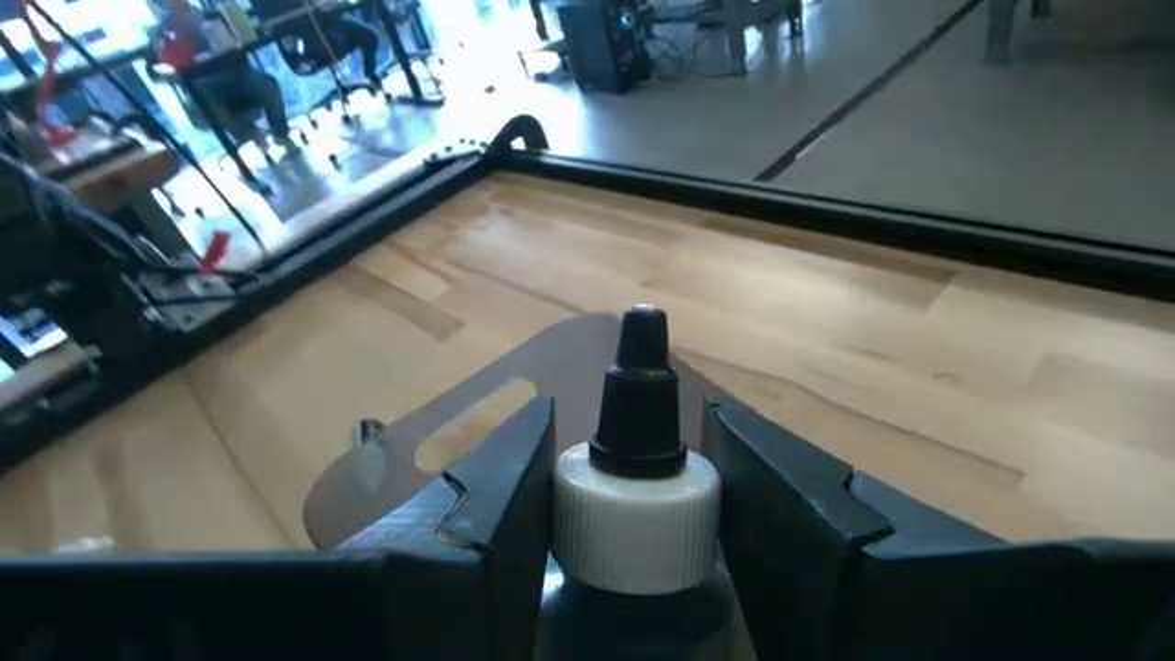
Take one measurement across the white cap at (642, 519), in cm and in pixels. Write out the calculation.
True span ≈ 2.4 cm
Opposite edges: (554, 515), (716, 524)
Apparent span = √((716 − 554)² + (524 − 515)²) = 162 px
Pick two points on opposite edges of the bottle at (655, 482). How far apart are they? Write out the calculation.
True span ≈ 2.4 cm
Opposite edges: (555, 482), (718, 482)
Apparent span = 718 − 555 = 163 px
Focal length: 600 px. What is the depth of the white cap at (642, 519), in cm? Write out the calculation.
Distance = focal length × true span ÷ apparent span = 600 × 2.4 ÷ 162 = 8.9 cm
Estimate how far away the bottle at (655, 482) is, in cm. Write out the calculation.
Distance = focal length × true span ÷ apparent span = 600 × 2.4 ÷ 163 = 8.8 cm
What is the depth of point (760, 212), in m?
0.422
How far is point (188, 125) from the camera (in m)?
3.444
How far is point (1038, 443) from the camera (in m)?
0.241
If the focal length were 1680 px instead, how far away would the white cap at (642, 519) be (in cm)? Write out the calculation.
Distance = focal length × true span ÷ apparent span = 1680 × 2.4 ÷ 162 = 24.9 cm
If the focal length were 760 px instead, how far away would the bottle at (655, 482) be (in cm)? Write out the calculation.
Distance = focal length × true span ÷ apparent span = 760 × 2.4 ÷ 163 = 11.2 cm
